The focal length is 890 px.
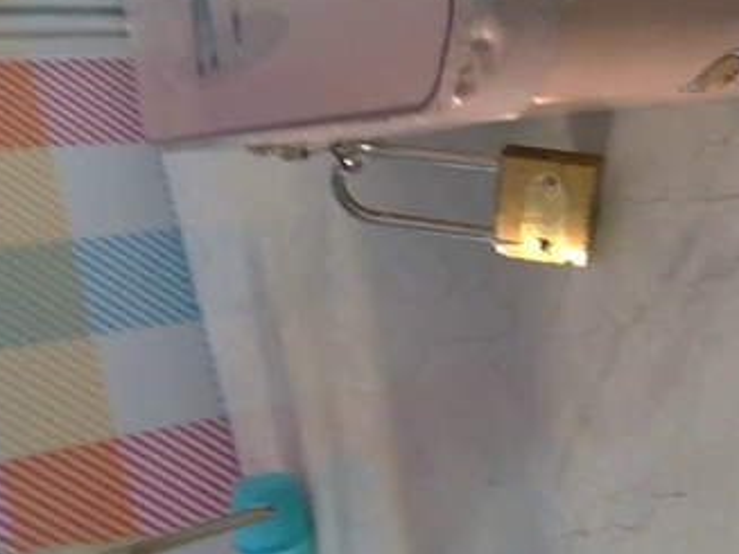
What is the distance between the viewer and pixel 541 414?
278 millimetres

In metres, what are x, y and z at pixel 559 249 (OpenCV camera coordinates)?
(0.051, -0.007, 0.235)

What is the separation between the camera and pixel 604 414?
0.25m

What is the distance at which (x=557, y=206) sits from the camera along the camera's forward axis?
0.23 metres

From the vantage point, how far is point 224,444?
0.74 m

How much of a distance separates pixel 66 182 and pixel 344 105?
0.68m

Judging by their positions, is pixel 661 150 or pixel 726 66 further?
pixel 661 150

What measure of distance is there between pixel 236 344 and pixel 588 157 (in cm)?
42.7

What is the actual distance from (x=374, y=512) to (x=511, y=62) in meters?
0.33

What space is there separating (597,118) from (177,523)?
0.57 meters

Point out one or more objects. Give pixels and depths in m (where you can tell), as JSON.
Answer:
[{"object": "key", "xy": [132, 548]}, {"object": "brass padlock", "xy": [550, 206], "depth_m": 0.230}]

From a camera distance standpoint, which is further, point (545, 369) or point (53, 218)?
point (53, 218)

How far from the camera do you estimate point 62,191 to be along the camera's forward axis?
79.5cm

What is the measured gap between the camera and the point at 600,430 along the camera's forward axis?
0.816ft

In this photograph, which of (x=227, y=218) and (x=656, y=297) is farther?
(x=227, y=218)

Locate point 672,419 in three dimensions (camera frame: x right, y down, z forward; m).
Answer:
(0.078, 0.036, 0.220)

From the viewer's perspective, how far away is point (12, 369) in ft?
2.36

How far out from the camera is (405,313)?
361 mm
